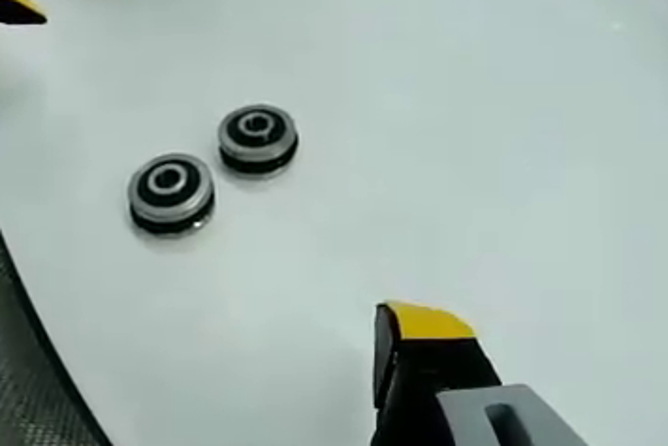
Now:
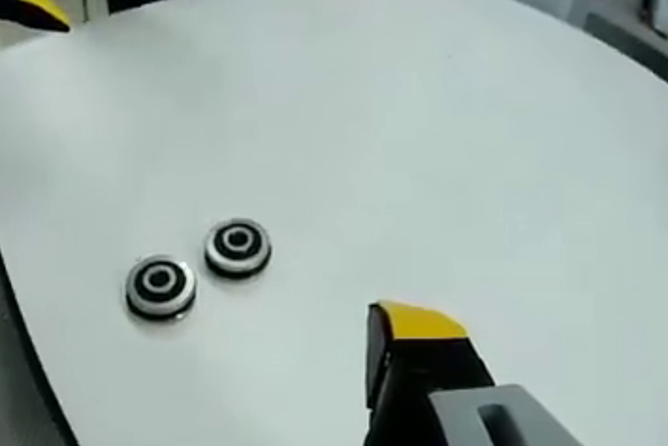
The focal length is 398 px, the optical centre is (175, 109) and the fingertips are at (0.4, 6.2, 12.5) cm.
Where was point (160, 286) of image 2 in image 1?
[169, 188]
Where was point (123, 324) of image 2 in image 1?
[127, 242]
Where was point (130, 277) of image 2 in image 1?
[133, 182]
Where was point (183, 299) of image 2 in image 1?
[198, 201]
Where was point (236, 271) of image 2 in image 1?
[258, 162]
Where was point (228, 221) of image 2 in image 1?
[242, 108]
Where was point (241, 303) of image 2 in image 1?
[270, 200]
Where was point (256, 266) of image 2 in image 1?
[282, 154]
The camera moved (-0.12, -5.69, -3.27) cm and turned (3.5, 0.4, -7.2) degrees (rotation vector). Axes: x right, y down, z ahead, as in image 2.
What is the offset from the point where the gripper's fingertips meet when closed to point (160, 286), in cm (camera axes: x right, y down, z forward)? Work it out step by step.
Same point in image 1: (169, 188)
Lens distortion: too large to triangulate
Depth ~ 21.8 cm
Right of the camera ~ -0.9 cm
Down from the camera ~ 10.5 cm
From the fingertips = (right, down, depth) - fingertips = (-0.9, 10.5, 21.8) - (0.4, 6.2, 12.5) = (-1.3, 4.3, 9.3) cm
Between the fingers? no
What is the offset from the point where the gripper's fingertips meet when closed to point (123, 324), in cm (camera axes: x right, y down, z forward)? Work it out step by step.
Same point in image 1: (127, 242)
Lens distortion: too large to triangulate
Depth ~ 21.7 cm
Right of the camera ~ -3.2 cm
Down from the camera ~ 13.2 cm
From the fingertips = (right, down, depth) - fingertips = (-3.2, 13.2, 21.7) - (0.4, 6.2, 12.5) = (-3.6, 7.0, 9.2) cm
Between the fingers? no
